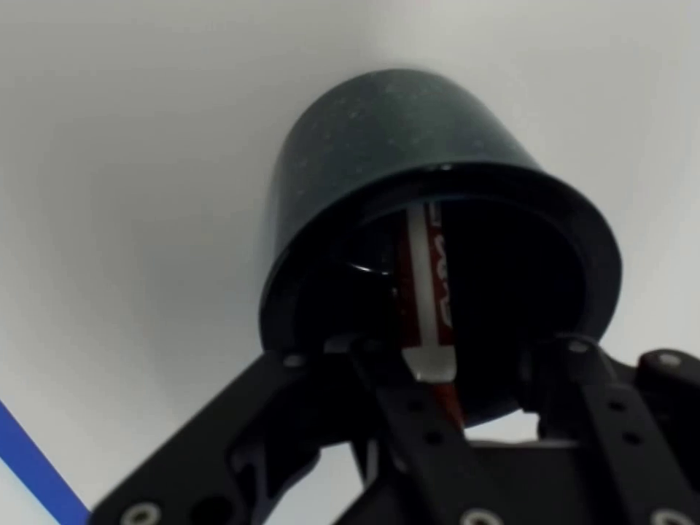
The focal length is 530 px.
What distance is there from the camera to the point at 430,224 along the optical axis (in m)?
0.171

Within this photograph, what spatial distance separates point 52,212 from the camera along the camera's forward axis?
8.47 inches

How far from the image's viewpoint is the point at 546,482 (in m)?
0.088

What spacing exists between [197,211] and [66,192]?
5.0cm

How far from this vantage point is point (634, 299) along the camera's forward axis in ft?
0.911

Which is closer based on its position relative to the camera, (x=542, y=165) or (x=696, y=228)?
(x=542, y=165)

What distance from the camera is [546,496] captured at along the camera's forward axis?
84 millimetres

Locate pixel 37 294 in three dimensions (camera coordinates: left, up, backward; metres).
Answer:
(0.140, -0.014, -0.238)

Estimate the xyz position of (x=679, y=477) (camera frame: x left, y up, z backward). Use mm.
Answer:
(-48, -31, -78)

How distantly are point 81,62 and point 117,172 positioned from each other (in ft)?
0.138

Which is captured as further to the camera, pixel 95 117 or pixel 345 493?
pixel 345 493

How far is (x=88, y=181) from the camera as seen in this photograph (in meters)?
0.209

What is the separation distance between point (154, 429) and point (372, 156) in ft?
0.771

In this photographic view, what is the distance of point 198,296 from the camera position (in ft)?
0.813

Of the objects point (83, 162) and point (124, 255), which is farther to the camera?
point (124, 255)

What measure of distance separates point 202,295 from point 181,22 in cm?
11.8

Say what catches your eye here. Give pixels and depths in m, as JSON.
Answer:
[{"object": "marker", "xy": [426, 284], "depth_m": 0.167}]

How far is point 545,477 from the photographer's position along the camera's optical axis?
89 millimetres
